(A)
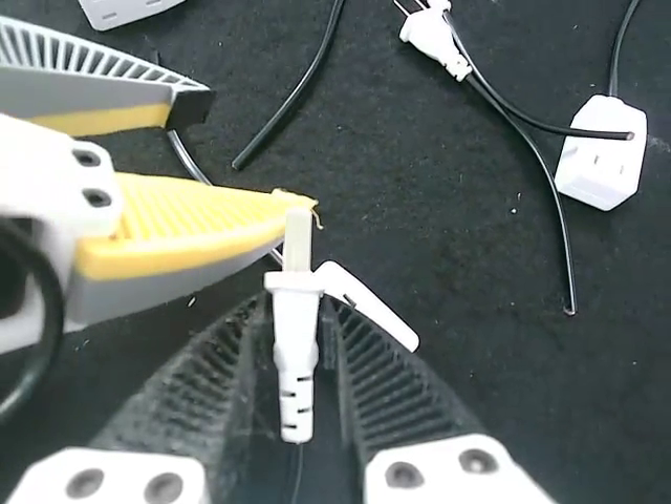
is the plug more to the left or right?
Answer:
Right.
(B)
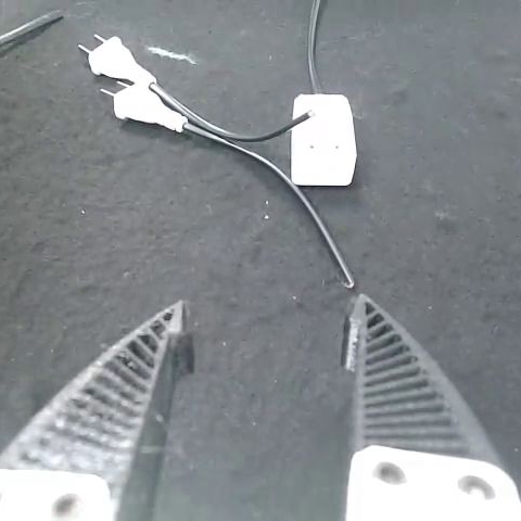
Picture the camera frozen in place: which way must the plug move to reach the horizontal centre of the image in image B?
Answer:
Right.
